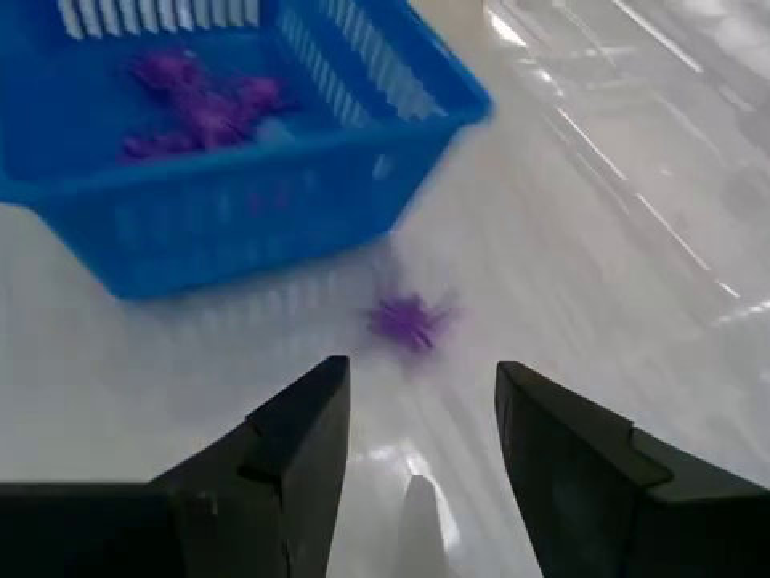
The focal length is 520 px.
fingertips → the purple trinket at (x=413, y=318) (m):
0.058
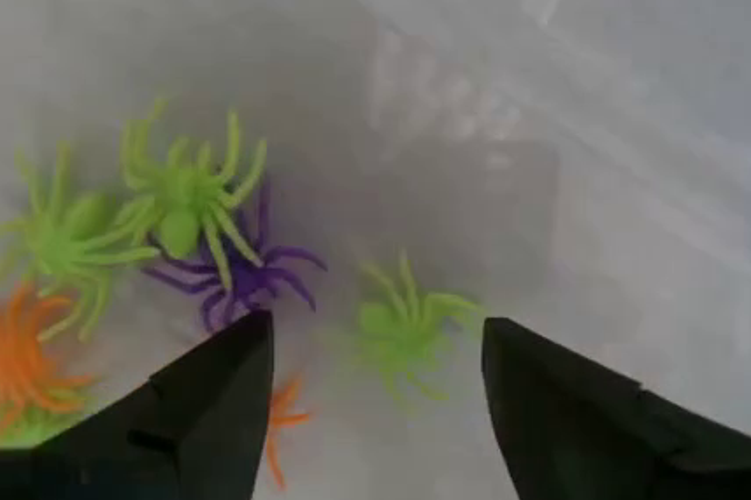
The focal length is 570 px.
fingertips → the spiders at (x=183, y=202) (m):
0.046
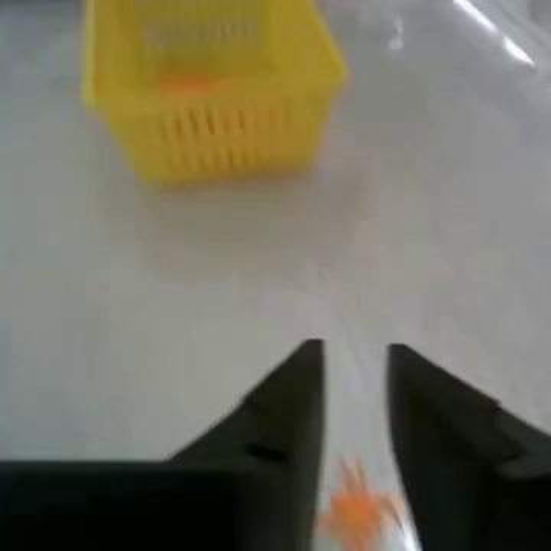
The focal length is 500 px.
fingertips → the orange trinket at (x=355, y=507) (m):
0.083
